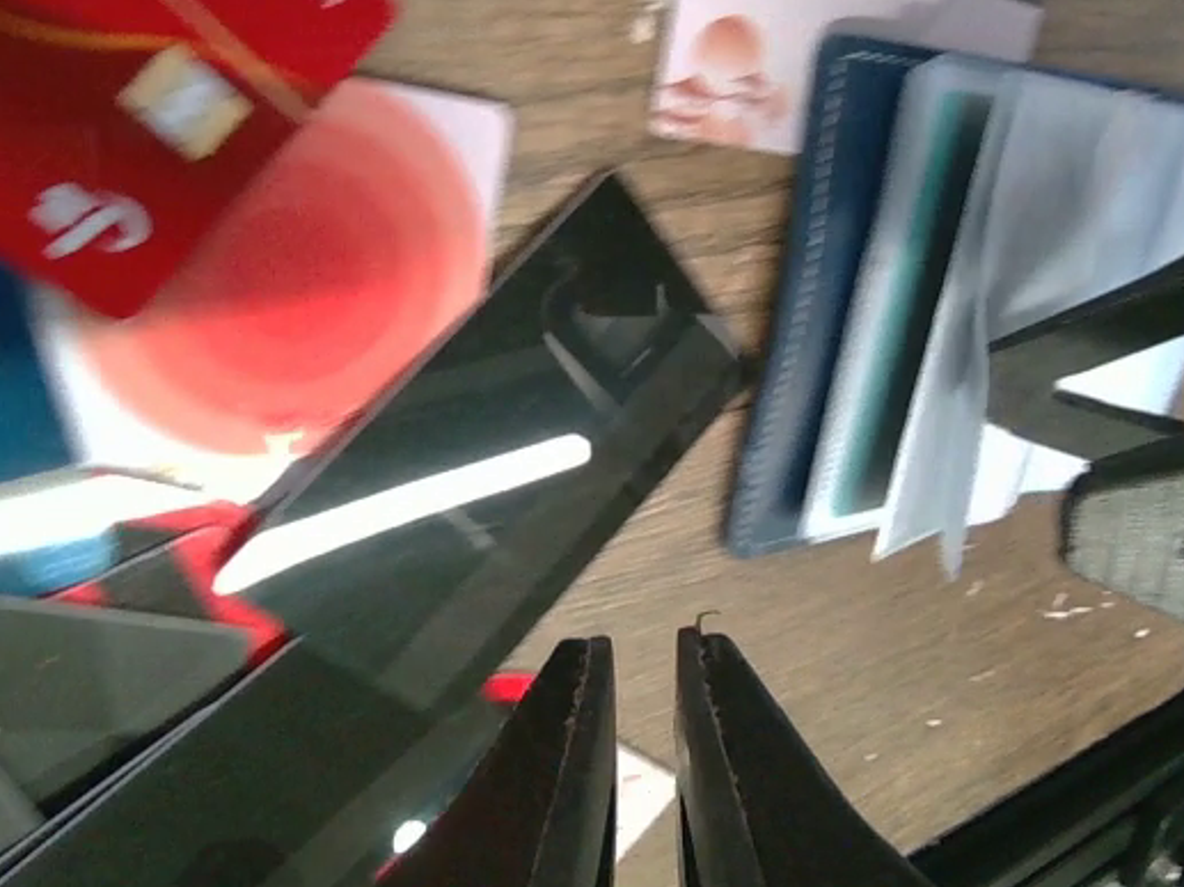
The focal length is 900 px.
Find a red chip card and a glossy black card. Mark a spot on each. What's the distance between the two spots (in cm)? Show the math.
Red chip card: pixel (131, 10), depth: about 10.0 cm
Glossy black card: pixel (472, 496), depth: about 14.8 cm
Offset across the image: about 6.8 cm
Depth offset = 14.8 - 10.0 = 4.8 cm
Total distance = sqrt(offset across the image^2 + depth offset^2) = sqrt(6.8^2 + 4.8^2) = 8.3 cm
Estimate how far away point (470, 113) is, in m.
0.126
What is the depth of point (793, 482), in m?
0.184
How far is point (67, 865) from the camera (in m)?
0.129
